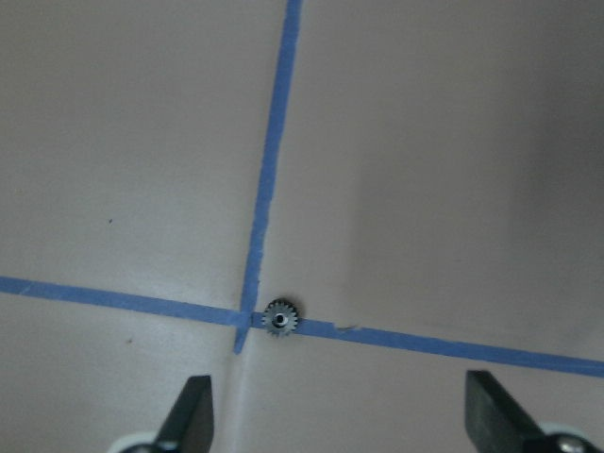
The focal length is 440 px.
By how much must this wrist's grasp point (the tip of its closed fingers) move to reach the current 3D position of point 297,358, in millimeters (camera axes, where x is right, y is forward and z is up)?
(-16, 112, -24)

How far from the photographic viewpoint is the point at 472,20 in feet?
0.846

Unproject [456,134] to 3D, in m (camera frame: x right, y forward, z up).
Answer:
(0.091, 0.262, 0.055)

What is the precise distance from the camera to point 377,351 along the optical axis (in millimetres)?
271

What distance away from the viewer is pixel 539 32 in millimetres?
257

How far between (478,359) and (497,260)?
0.062 metres

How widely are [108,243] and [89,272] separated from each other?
0.071ft

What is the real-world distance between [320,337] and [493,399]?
153mm

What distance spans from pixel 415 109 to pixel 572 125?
0.093 m

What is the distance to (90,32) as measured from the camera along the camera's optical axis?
264 mm

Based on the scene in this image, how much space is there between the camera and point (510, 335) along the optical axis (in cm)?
26.8

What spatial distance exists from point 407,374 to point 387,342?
2.4 cm

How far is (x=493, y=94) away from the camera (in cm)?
26.0

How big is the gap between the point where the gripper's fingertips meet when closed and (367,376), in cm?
12.0

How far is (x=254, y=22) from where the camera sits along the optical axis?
0.261 m

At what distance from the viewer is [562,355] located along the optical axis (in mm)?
268

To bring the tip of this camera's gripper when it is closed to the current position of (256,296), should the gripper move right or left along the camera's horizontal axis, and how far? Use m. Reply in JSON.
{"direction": "left", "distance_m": 0.041}

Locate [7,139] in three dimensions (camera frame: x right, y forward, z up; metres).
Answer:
(-0.183, 0.270, 0.054)

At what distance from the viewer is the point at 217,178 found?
0.267 m

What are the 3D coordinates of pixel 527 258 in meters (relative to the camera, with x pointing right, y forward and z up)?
(0.135, 0.265, -0.019)

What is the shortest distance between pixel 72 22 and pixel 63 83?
0.037m

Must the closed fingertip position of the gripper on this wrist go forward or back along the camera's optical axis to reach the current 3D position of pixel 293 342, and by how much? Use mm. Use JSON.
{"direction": "forward", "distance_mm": 112}
